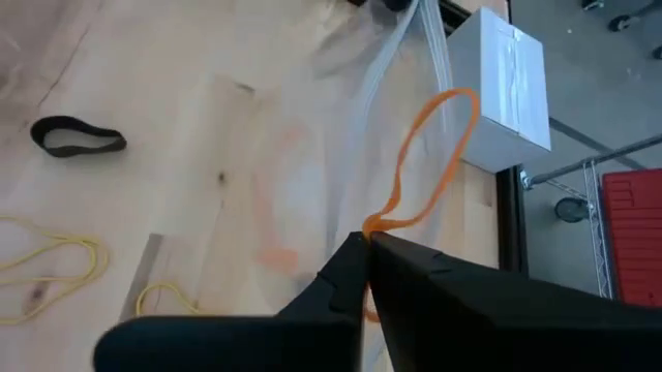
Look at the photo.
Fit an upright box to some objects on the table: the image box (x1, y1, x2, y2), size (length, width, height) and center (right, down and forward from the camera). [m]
black band: [30, 116, 127, 158], [0.055, 0.025, 0.018], [-0.184, -0.035, 0.248] m

